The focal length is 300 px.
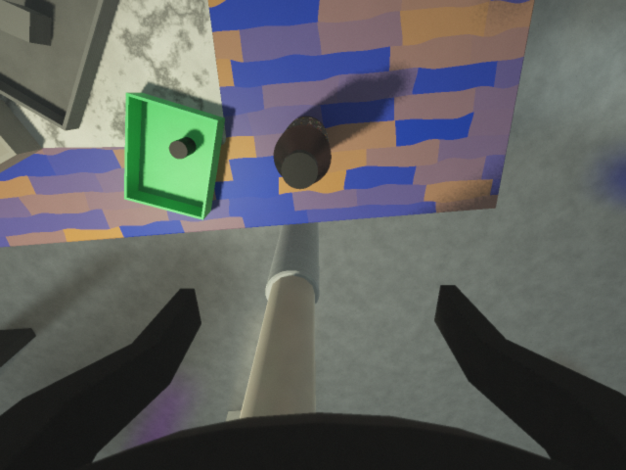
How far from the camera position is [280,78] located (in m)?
0.374

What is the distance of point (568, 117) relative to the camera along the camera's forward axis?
39.73 inches

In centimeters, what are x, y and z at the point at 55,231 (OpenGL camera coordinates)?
(-40.6, 0.5, -47.2)

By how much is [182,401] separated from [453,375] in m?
1.483

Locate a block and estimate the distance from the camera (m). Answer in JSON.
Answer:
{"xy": [24, 23], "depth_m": 0.324}

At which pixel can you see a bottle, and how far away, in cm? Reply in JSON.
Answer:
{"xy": [301, 161], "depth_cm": 24.0}

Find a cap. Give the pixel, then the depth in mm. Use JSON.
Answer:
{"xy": [182, 148], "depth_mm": 378}

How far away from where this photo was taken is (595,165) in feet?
3.537

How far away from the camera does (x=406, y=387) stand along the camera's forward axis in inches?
63.14

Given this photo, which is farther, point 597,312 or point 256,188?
point 597,312

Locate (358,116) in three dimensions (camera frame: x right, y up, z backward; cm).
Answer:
(6.0, 15.6, -39.2)

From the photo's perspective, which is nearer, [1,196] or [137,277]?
[1,196]

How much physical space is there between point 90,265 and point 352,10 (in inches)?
56.46

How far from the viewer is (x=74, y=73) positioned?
37.1 centimetres

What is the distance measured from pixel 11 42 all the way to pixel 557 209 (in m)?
1.529

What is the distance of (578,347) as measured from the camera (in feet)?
4.800

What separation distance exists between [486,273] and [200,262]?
4.027ft

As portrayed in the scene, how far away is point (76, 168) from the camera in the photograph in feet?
1.402

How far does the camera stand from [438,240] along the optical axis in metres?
1.217

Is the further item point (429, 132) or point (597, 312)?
point (597, 312)

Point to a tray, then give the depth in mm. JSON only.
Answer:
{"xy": [156, 162], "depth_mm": 418}
